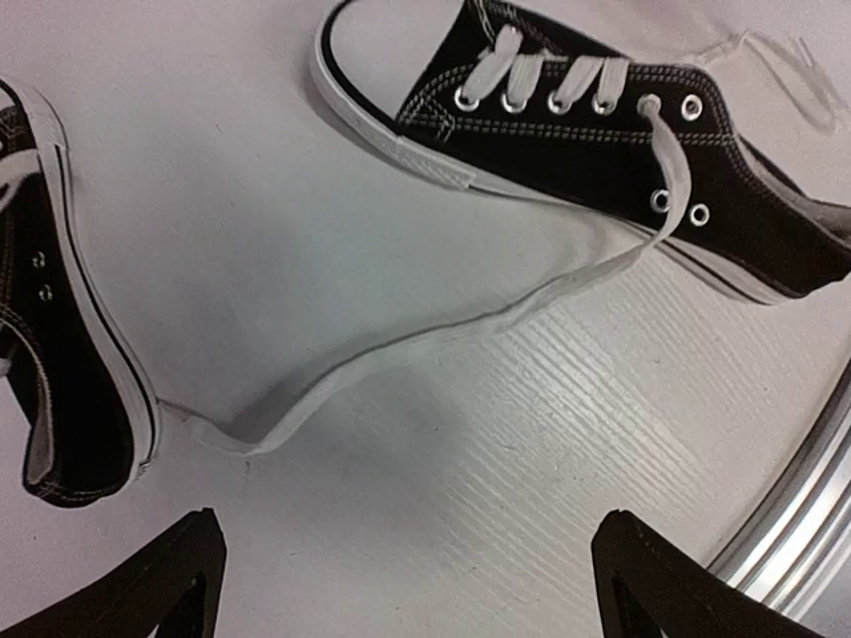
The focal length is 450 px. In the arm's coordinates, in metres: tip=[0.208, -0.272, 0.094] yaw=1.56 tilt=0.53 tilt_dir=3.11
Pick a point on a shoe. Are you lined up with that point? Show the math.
Shoe: at (77, 382)
Where the gripper would land: (412, 452)
Gap right in the image ≈ -0.136 m
Gap up in the image ≈ 0.027 m
Image right, in the arm's axes = (cos(yaw), sin(yaw)) = (cos(1.56), sin(1.56)) = (0.011, 1.000)
Image up, in the arm's axes = (-sin(yaw), cos(yaw)) = (-1.000, 0.011)
Move = gap right × image right + gap up × image up = -0.136 × (0.011, 1.000) + 0.027 × (-1.000, 0.011) = (-0.028, -0.136) m
New position = tip + move = (0.208, -0.272) + (-0.028, -0.136) = (0.180, -0.408) m
Distance to move = √((-0.028)² + (-0.136)²) = 0.139 m
Lined up (within 0.02 m)? 0.139 ≥ 0.02, so no
